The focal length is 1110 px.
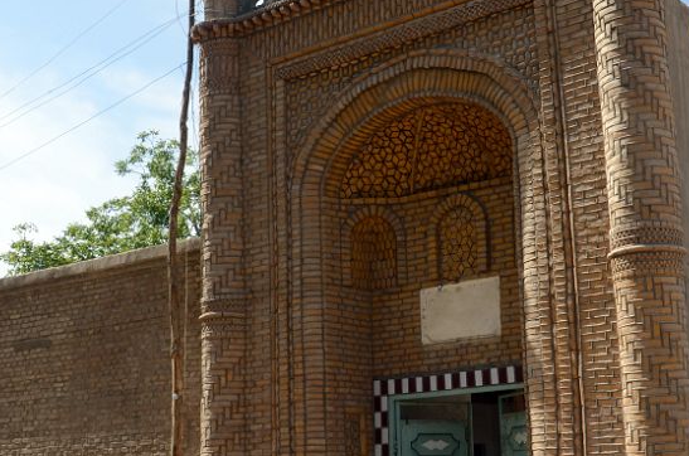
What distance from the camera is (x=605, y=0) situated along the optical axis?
32.2ft

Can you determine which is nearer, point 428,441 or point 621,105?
point 621,105

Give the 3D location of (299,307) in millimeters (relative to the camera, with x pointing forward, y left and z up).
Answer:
(12079, 477, -864)

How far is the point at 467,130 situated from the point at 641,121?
9.43ft

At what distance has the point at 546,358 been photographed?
9.92 meters

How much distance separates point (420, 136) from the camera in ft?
40.4

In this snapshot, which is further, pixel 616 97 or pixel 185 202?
pixel 185 202

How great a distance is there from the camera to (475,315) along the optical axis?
38.7 ft

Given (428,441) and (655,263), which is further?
(428,441)

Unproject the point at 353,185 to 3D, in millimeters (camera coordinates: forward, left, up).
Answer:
(12608, -110, 475)

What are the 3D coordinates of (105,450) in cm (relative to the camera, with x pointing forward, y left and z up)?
(1386, 289, -271)

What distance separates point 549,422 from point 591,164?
7.76ft

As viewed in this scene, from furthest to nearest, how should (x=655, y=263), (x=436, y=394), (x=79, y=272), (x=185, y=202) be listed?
1. (x=185, y=202)
2. (x=79, y=272)
3. (x=436, y=394)
4. (x=655, y=263)

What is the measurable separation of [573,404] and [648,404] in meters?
0.89

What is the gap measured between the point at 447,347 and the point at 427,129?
2.40 m

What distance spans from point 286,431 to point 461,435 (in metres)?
2.03

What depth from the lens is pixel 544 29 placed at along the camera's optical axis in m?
10.5

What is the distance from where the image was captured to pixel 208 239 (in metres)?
12.7

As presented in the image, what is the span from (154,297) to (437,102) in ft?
14.4

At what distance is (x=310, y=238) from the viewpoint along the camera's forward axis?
12.2 m

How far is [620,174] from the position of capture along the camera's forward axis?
30.9 ft

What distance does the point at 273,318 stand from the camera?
40.0 feet

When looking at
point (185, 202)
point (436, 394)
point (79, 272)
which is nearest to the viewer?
point (436, 394)
